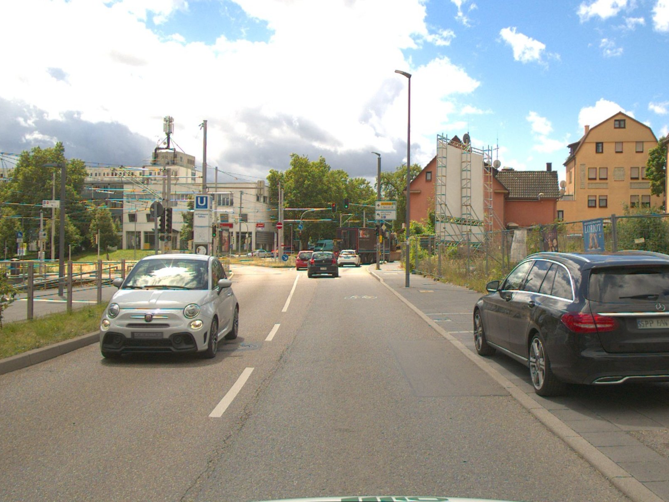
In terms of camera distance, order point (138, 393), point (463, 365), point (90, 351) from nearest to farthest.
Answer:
1. point (138, 393)
2. point (463, 365)
3. point (90, 351)

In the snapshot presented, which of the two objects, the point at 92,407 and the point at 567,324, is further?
the point at 92,407

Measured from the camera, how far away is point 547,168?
67.6m

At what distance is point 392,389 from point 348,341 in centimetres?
432

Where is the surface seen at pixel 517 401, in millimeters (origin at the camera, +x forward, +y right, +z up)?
(6932, 1894, -1488)

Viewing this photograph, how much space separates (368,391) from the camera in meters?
7.57

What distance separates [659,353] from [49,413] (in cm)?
557

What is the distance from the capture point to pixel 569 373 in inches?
252

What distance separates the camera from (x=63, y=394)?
746cm

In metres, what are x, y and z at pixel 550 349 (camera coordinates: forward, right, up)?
(6.77, 2.18, -0.95)

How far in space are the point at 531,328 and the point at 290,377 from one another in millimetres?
3083

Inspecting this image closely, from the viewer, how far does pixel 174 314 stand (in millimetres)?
9850

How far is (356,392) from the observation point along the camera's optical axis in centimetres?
744

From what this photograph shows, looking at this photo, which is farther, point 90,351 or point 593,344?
point 90,351

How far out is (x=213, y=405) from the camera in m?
6.92

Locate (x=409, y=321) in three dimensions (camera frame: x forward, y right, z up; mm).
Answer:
(14969, 1672, -1501)

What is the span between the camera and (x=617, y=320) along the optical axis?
20.2 feet

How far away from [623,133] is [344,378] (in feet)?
260

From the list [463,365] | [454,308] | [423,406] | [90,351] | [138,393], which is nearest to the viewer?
[423,406]

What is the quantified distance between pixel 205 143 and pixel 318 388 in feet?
137

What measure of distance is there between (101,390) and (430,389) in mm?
3749

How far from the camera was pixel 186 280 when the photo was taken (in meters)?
12.7

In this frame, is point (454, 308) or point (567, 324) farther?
point (454, 308)
